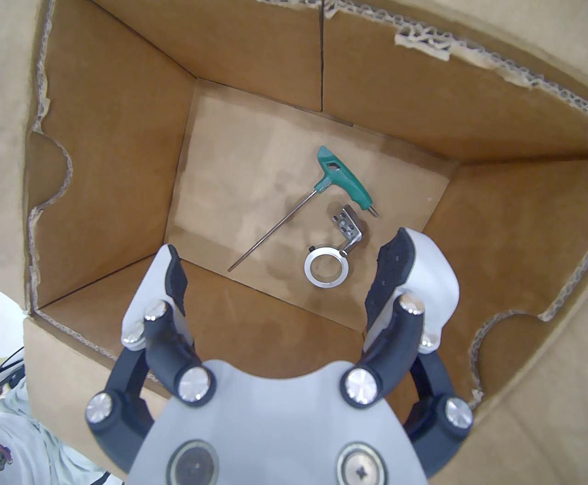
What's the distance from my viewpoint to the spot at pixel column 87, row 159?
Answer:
6.1 inches
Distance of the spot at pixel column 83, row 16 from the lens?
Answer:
4.4 inches
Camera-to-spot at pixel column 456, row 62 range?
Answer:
3.1 inches
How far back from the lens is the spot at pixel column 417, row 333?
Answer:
2.5 inches
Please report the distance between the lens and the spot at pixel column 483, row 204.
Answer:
6.2 inches
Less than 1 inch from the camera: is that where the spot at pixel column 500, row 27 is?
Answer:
no
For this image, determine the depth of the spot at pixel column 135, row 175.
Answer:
8.1 inches
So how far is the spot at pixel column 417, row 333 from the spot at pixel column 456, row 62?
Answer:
4.0 inches
